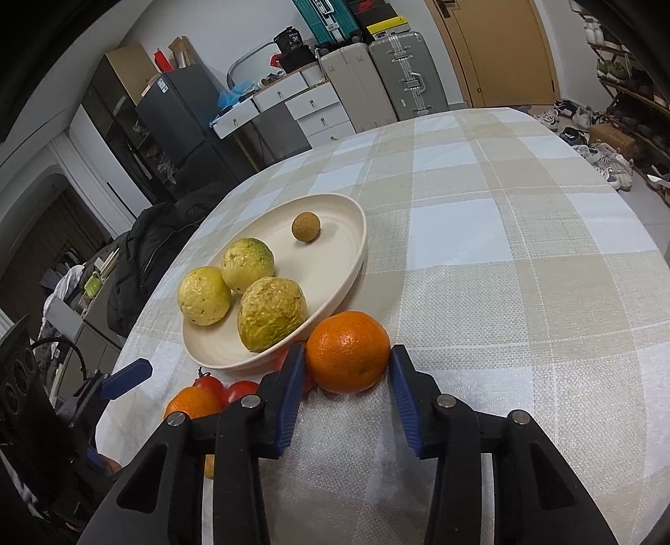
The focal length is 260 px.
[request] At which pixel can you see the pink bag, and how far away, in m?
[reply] Pink bag not visible
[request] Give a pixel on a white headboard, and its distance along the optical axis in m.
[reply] No white headboard in this image
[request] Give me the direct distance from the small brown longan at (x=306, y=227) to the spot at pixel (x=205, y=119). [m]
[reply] 2.134 m
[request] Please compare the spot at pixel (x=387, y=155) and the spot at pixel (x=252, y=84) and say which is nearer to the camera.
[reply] The spot at pixel (x=387, y=155)
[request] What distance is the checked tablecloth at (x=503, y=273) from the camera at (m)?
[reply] 0.141 m
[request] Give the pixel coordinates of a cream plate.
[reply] (x=352, y=235)
